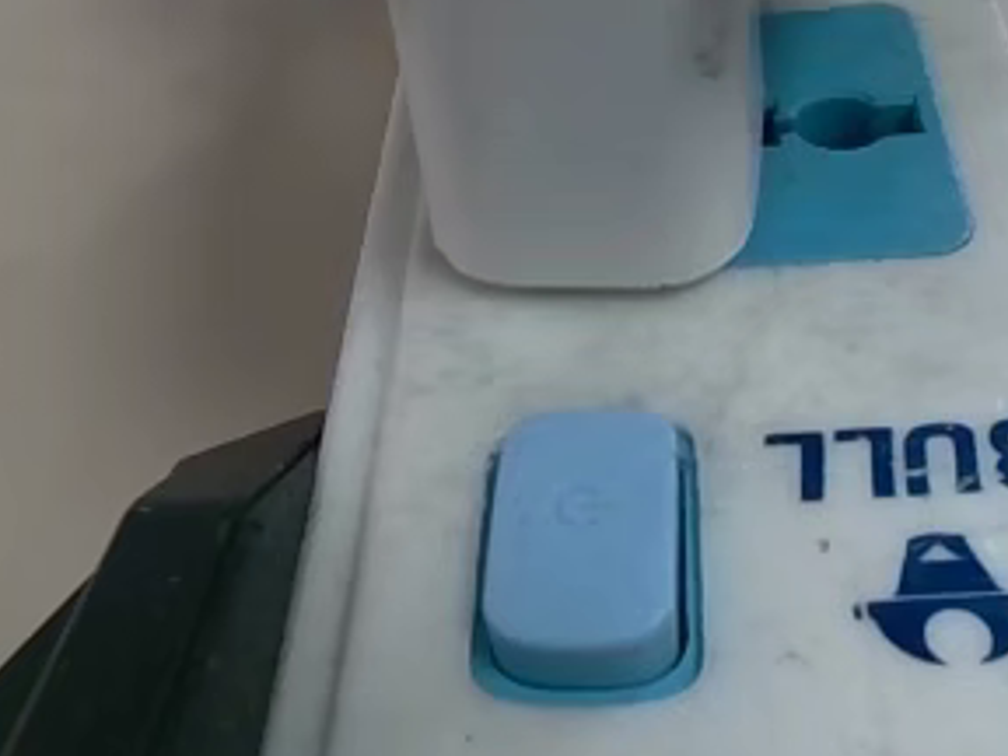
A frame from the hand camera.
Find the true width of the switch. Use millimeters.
12
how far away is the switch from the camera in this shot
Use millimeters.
84
